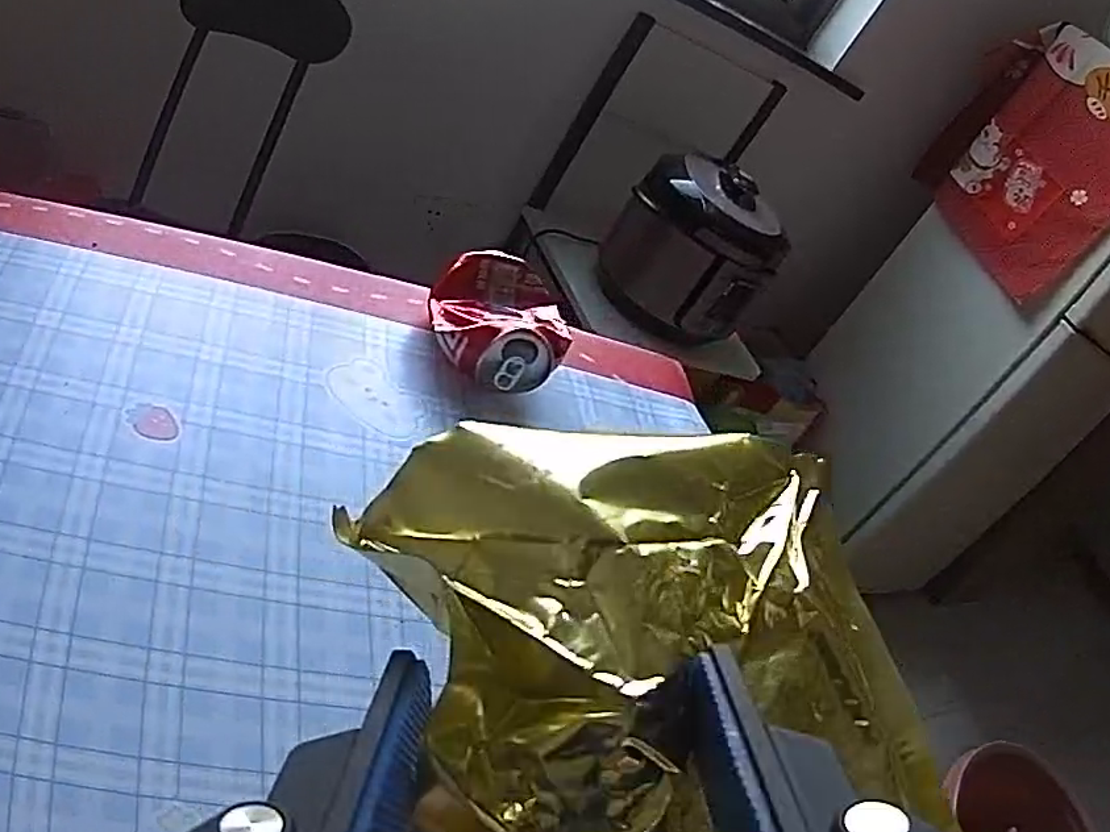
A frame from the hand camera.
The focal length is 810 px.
<question>Comparing the rice cooker near column 694, row 245 with the red can near column 497, row 321, is it an error to call the rice cooker near column 694, row 245 the smaller one?
1: yes 2: no</question>
<answer>1: yes</answer>
<question>If a scanner read the photo column by column starting from the right, which would it reach first: the red can near column 497, row 321 or the rice cooker near column 694, row 245?
1: the red can 2: the rice cooker</question>
<answer>2: the rice cooker</answer>
<question>Suppose I flip the picture like a mirror. Where does the rice cooker near column 694, row 245 land relative to the red can near column 497, row 321: left or right?
1: right 2: left</question>
<answer>2: left</answer>
<question>Suppose a lens blur is added that grows stronger with distance from the camera. Which of the red can near column 497, row 321 or the rice cooker near column 694, row 245 would be less blurred?
1: the rice cooker 2: the red can</question>
<answer>2: the red can</answer>
<question>When carrying the red can near column 497, row 321 past obstacles, does the arm need more clearance than with the rice cooker near column 694, row 245?
1: no 2: yes</question>
<answer>1: no</answer>
